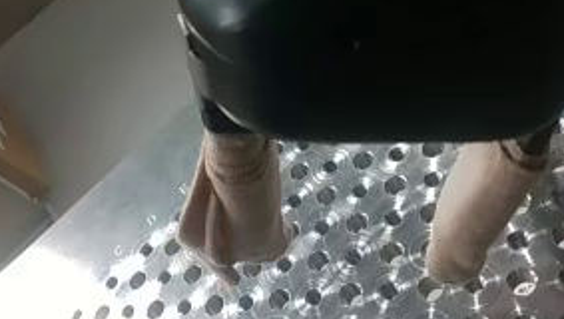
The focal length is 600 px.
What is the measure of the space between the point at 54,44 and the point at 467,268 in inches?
81.74

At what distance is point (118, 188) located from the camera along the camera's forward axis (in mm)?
302

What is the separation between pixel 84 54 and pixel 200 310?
1791 mm

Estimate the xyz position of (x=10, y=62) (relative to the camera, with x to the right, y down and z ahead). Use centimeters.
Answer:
(-89.2, -31.6, 211.1)

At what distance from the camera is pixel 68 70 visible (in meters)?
1.883

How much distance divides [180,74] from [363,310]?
4.740ft

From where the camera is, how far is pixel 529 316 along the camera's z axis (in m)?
0.171

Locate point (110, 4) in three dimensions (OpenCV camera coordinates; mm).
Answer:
(-540, -487, 2012)

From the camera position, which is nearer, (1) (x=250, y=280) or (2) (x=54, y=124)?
(1) (x=250, y=280)

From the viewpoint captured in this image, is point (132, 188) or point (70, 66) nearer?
point (132, 188)

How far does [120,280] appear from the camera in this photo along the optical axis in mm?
264

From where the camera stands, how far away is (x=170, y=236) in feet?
0.868

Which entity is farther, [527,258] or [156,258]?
[156,258]

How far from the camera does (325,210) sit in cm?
23.1

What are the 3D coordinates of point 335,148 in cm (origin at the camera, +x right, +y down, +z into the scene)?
(2.2, -0.5, 24.8)

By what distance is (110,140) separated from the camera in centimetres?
156.2

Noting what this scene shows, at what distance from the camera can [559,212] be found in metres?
0.185

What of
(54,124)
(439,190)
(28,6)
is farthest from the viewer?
(28,6)

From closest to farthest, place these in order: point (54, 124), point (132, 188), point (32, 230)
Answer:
point (132, 188) → point (32, 230) → point (54, 124)

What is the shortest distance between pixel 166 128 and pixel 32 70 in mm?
1854

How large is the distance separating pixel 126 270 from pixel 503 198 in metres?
0.184

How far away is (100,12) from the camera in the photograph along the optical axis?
2.012 m

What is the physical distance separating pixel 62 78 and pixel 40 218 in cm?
53.7
